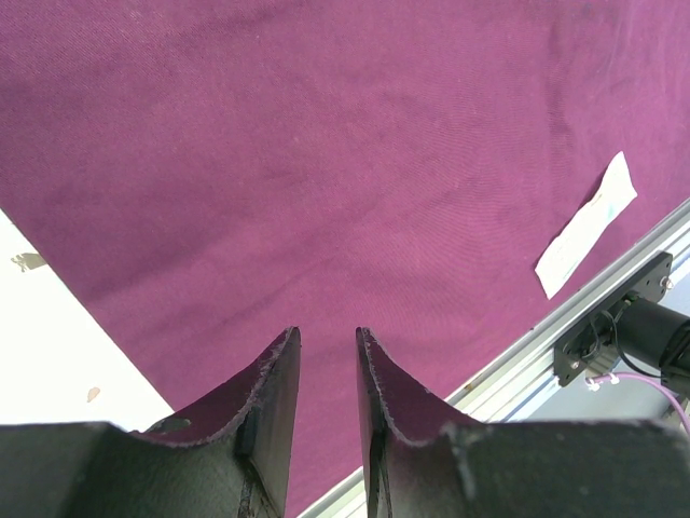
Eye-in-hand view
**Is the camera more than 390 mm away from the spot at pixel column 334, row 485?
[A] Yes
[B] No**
B

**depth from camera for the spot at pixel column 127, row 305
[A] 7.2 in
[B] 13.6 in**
A

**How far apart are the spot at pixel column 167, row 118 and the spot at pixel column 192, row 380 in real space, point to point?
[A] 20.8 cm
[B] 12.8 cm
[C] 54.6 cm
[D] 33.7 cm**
B

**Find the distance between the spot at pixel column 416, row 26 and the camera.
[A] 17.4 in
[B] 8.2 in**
B

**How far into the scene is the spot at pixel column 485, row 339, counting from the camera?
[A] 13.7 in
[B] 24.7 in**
A

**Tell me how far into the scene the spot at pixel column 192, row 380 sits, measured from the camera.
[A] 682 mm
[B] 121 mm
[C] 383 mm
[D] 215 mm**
D

